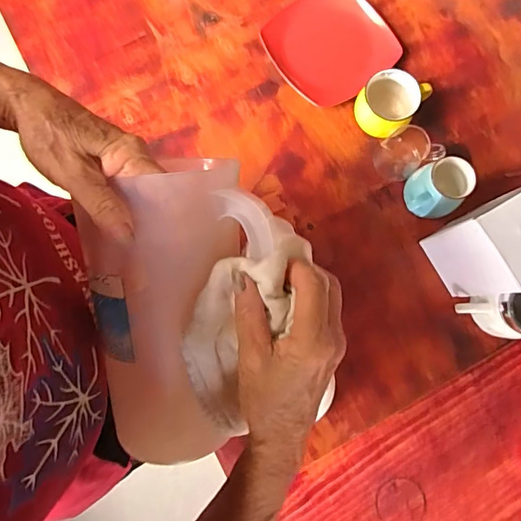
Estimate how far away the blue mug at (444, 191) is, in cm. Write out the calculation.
Endpoints: (403, 187), (475, 187)
Actual size ≈ 11.3 cm
Size in pixels = 475 - 403 = 72 px
Focal length ≈ 450 px
Depth = focal length × actual size / size in pixels = 450 × 11.3 / 72 = 70.6 cm
